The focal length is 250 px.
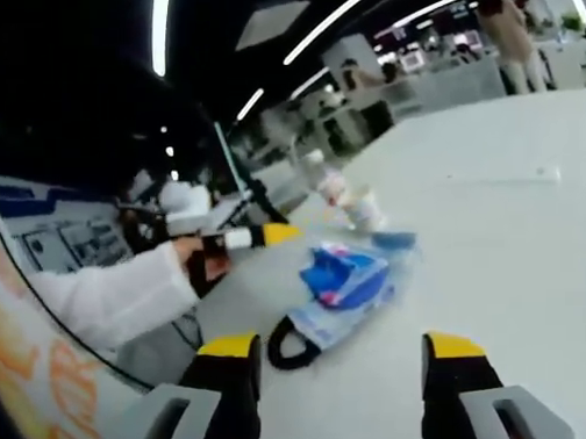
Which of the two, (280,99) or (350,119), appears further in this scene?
(280,99)

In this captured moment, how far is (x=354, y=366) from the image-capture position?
0.245m

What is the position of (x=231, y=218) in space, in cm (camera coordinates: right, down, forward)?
(-18.9, -0.2, 74.9)

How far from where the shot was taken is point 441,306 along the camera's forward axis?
23.4 cm

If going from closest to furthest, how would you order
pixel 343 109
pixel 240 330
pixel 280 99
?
pixel 240 330
pixel 343 109
pixel 280 99

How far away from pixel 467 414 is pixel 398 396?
0.198m

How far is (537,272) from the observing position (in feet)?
0.539

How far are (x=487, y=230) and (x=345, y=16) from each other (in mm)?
4466

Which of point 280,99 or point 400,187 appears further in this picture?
point 280,99

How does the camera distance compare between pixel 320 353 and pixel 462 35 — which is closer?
pixel 320 353

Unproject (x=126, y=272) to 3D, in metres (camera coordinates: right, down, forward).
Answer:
(-0.236, 0.069, 0.280)

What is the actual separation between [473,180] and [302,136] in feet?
15.421

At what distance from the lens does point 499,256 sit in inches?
8.71

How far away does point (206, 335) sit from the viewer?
1.710ft

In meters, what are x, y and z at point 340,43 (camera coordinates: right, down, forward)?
(0.665, -3.048, 3.417)

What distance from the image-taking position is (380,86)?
2.765m

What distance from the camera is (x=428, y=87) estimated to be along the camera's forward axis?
90.3 cm

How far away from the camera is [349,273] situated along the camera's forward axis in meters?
0.320

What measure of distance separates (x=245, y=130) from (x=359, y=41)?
111.19 inches

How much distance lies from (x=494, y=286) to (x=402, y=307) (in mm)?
118

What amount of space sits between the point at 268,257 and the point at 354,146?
13.330ft

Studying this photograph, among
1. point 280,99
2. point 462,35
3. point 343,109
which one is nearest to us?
point 462,35

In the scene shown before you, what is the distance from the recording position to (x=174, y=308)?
1.003ft
